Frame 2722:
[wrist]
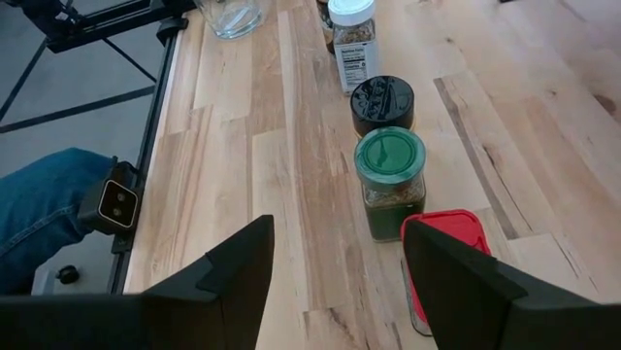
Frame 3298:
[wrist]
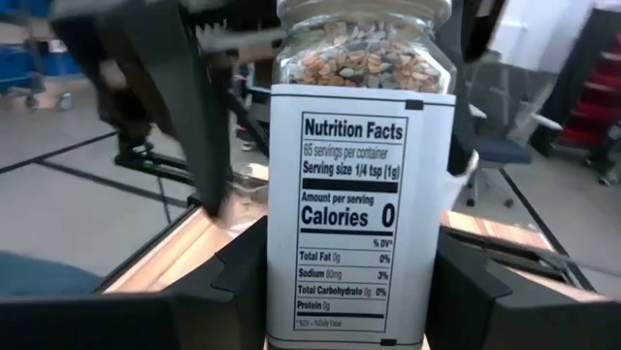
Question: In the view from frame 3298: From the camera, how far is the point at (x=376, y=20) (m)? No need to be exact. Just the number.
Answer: 0.08

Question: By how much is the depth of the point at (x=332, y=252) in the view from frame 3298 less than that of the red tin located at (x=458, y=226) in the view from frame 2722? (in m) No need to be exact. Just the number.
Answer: 0.12

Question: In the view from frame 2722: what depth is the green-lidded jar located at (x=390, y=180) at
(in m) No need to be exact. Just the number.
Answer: 0.19

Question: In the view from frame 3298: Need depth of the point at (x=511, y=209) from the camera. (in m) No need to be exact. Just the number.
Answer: 2.59

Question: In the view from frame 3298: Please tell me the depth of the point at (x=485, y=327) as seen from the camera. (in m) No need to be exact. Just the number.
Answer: 0.06

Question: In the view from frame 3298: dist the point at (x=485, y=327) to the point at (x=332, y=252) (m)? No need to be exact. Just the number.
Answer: 0.04

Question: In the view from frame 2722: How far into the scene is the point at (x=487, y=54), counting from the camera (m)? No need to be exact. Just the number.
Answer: 0.36

